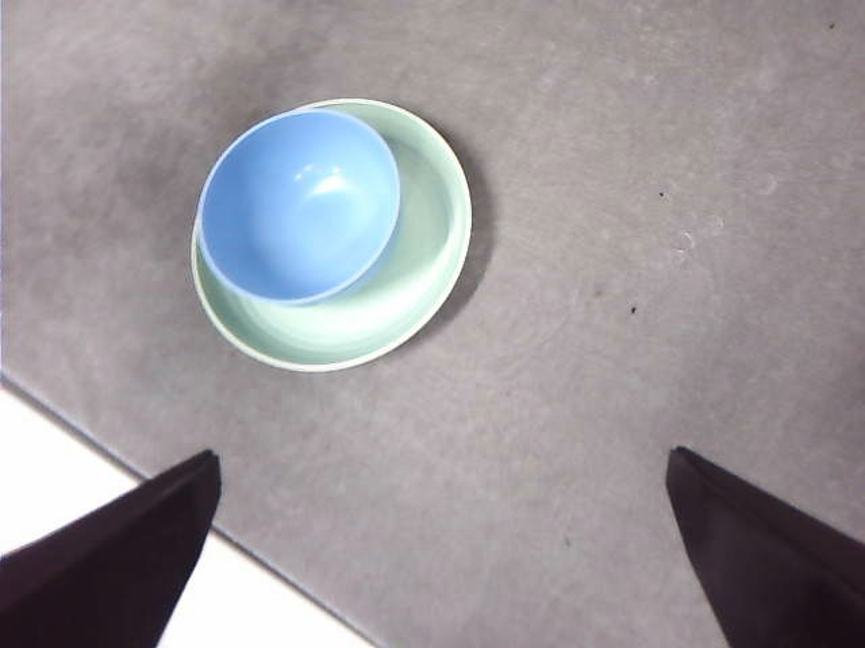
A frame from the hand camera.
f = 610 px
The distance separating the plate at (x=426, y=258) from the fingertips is 30.3 centimetres.
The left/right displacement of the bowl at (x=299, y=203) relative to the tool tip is 10.5 centimetres to the left.
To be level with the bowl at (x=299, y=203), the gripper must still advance 34.1 centimetres.
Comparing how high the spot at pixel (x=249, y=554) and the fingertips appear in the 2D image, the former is lower.
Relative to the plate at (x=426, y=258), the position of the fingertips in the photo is lower.
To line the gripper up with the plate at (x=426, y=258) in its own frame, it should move 1.2 centimetres to the left and 3.8 centimetres down.
